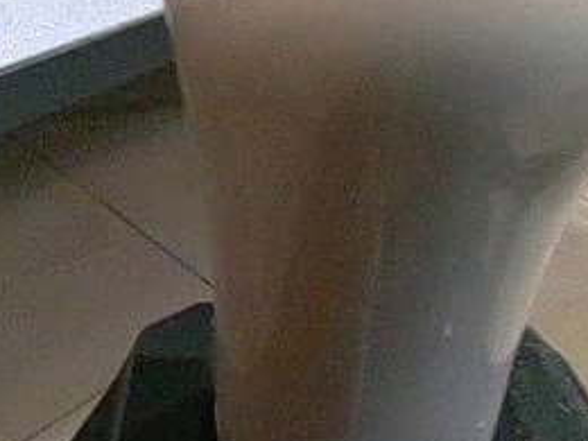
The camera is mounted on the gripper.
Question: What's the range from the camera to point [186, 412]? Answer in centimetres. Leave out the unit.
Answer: 6.7

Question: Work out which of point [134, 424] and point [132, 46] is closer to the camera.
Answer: point [134, 424]

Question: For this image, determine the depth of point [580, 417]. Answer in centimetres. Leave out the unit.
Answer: 6.9

